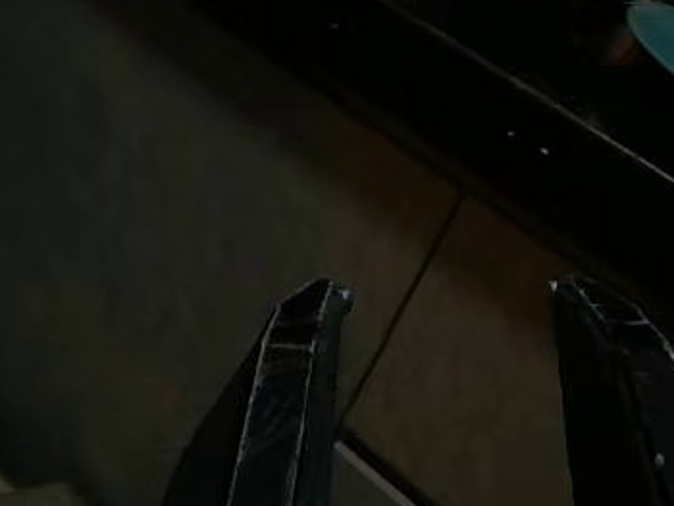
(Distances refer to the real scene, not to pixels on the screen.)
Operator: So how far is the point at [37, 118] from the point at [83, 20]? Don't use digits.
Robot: Eight centimetres
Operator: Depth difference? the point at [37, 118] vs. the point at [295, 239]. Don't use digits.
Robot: Nine centimetres
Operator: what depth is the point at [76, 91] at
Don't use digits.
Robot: Forty-eight centimetres
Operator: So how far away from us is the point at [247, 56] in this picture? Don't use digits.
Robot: Forty centimetres
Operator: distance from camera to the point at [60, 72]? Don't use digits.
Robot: Forty-eight centimetres
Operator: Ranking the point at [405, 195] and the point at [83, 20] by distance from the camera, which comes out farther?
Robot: The point at [83, 20]
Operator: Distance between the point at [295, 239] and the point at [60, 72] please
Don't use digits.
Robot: Nineteen centimetres
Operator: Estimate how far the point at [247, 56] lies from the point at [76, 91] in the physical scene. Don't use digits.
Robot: Fourteen centimetres
